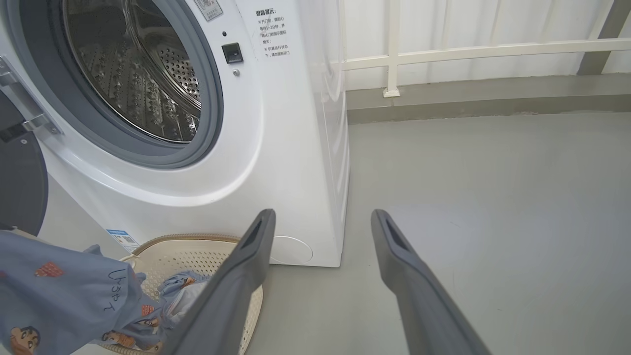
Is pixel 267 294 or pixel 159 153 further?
pixel 267 294

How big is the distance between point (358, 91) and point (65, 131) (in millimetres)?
1034

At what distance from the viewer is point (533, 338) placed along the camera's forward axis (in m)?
0.382

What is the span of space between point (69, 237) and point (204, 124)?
81.0 cm

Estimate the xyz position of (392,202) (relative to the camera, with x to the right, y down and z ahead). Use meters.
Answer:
(0.219, 0.075, 0.687)

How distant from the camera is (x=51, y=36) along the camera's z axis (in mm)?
350

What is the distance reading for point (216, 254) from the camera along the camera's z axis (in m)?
0.530

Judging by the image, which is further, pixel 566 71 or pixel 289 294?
pixel 566 71

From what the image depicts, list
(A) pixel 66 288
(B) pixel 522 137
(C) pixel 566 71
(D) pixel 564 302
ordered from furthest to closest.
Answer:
(C) pixel 566 71 → (B) pixel 522 137 → (D) pixel 564 302 → (A) pixel 66 288

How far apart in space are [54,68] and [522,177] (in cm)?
107.0

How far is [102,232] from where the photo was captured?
75.8 cm

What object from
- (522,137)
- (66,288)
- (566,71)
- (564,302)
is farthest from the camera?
(566,71)

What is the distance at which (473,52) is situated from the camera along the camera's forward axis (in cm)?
91.9

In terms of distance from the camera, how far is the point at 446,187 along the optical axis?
697 millimetres

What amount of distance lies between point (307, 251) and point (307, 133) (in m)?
0.279

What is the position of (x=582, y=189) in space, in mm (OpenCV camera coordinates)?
(697, 36, 601)

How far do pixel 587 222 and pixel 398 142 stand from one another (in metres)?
0.555

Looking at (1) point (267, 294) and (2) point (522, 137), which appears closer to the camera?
(1) point (267, 294)

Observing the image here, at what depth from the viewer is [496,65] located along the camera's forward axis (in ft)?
3.455

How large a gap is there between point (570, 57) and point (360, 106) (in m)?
0.927

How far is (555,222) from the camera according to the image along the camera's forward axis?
543 mm

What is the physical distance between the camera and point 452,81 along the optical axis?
3.698 feet

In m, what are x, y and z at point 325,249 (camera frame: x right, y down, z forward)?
(0.021, 0.151, 0.495)
